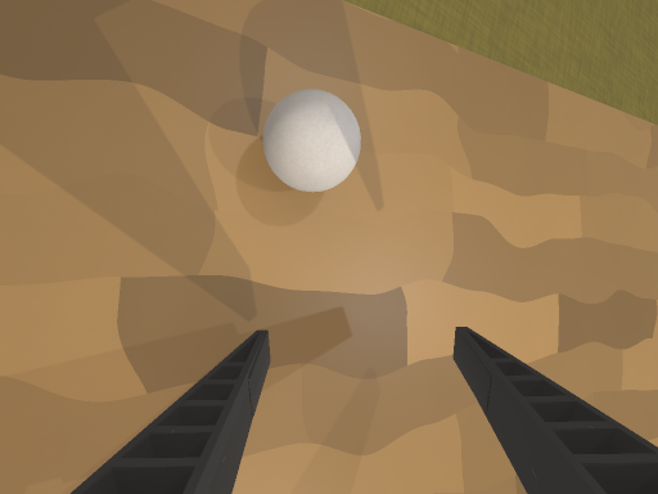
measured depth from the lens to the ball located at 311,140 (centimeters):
12.5
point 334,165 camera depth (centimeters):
13.2
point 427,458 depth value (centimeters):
18.4
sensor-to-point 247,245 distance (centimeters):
15.3
